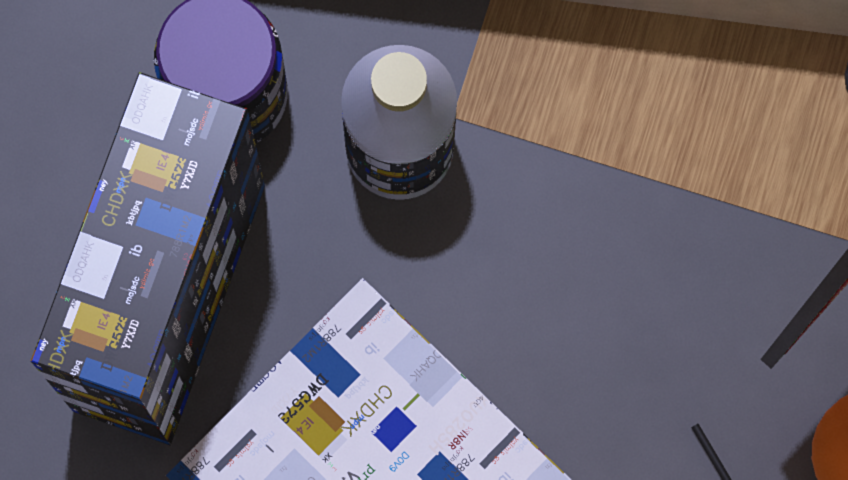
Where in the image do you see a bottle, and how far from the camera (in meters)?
(399, 121), 1.664 meters

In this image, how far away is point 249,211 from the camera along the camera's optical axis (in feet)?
5.800

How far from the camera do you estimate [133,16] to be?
5.980 feet

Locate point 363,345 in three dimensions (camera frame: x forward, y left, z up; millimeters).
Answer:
(1754, 35, -61)

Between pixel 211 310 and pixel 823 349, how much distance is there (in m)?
0.360

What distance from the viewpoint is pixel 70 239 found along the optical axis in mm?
1798

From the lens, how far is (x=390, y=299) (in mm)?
1792

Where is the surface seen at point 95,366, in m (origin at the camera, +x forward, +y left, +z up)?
(1.576, 0.170, -0.066)

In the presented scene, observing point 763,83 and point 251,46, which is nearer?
point 251,46

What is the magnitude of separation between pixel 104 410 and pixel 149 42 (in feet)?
0.802

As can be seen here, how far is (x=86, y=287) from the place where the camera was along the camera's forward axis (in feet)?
5.196

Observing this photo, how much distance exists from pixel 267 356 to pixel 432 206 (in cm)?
13.2

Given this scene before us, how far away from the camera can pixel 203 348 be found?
5.815ft

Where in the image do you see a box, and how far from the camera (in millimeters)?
(152, 259), 1587 millimeters

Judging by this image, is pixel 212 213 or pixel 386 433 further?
pixel 386 433

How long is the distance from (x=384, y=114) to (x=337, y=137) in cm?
15.1

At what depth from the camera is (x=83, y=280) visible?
158.4 centimetres

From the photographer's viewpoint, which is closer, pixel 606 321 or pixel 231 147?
pixel 231 147

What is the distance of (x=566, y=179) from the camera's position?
5.925ft
